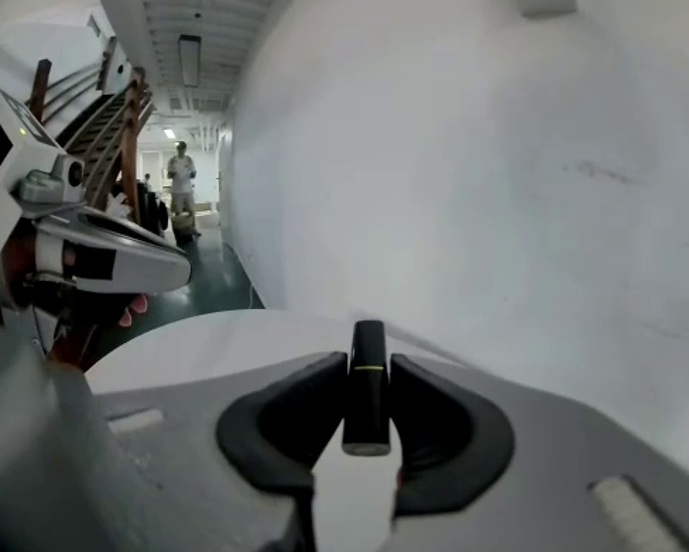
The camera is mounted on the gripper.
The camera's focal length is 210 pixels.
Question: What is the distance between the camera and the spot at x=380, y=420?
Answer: 0.093 metres

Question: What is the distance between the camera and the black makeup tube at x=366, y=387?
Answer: 0.105 metres

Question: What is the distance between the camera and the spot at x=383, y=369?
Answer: 0.108 metres

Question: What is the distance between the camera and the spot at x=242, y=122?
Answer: 1.549 metres

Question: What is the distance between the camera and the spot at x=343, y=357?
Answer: 0.110 metres

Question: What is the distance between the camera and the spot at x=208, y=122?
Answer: 2.781 metres

